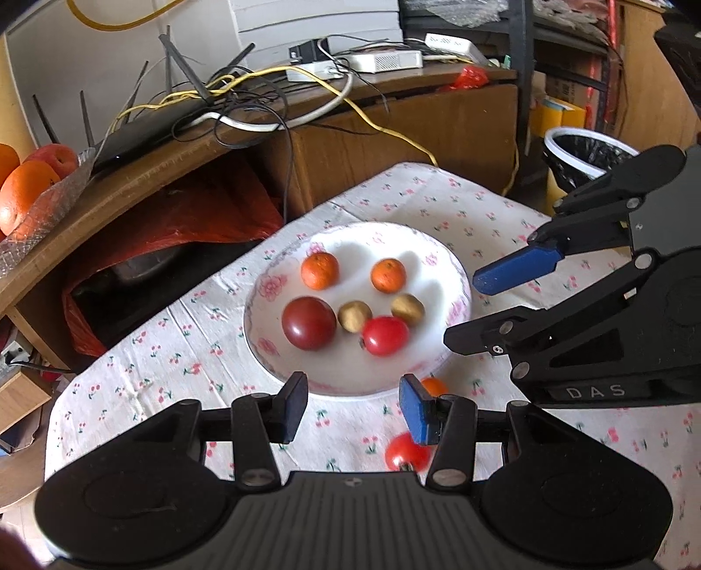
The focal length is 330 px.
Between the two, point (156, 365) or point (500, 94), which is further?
point (500, 94)

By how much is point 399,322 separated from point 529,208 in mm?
238

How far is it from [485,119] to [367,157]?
23.6 cm

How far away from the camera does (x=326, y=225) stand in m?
0.352

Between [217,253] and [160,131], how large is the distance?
185 mm

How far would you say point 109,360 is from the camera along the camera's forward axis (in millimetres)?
264

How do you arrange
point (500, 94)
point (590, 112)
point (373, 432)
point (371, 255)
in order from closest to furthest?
point (373, 432) → point (371, 255) → point (500, 94) → point (590, 112)

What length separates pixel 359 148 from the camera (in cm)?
38.1

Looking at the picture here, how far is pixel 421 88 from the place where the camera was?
380 mm

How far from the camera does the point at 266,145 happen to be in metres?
0.437

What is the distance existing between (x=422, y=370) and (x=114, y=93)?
676 millimetres

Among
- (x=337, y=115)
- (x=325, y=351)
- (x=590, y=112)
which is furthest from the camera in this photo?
(x=590, y=112)

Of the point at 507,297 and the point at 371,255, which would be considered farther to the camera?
the point at 371,255

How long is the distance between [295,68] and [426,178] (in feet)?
0.708

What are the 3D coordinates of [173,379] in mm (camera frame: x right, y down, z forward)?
(-155, 66, 248)

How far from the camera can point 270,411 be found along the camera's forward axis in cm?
9.9

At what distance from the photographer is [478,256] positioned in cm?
29.9

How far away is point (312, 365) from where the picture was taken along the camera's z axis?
237mm

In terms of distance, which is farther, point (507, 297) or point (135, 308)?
point (135, 308)

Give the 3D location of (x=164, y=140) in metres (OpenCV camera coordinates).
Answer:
(-0.235, -0.204, 0.321)

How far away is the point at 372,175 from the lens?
41.4cm

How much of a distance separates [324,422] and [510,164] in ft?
1.898

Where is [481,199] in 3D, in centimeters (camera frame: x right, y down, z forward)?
(15.3, -12.3, 35.3)
